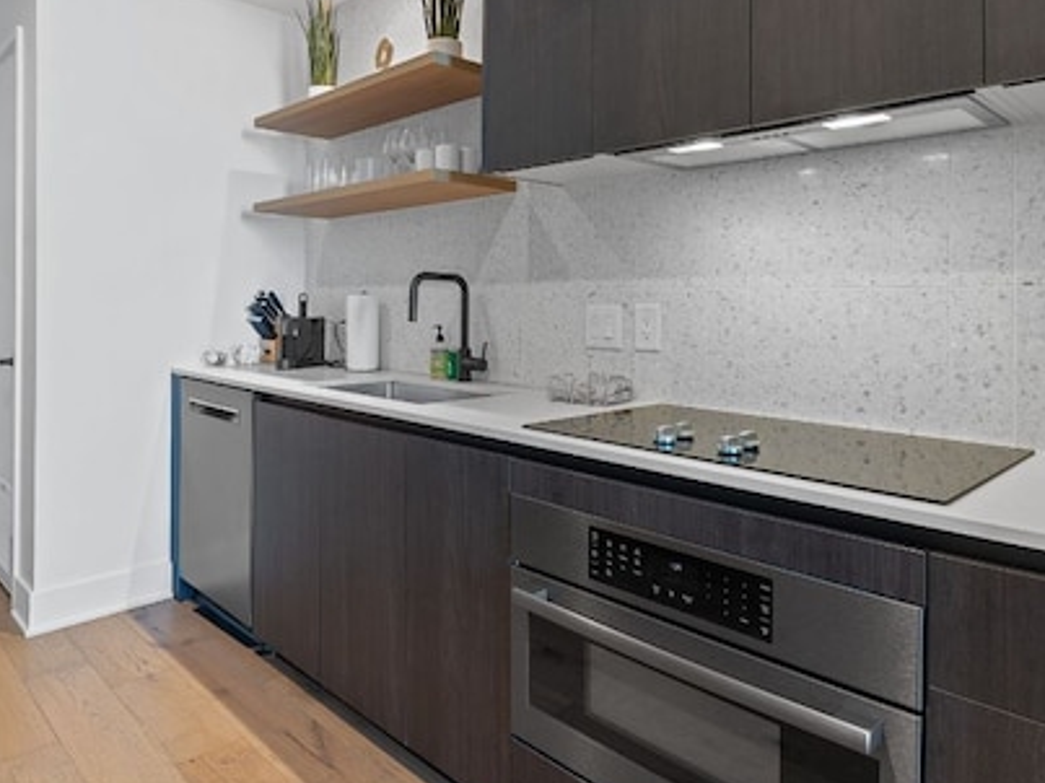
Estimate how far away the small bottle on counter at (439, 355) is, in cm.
271.3
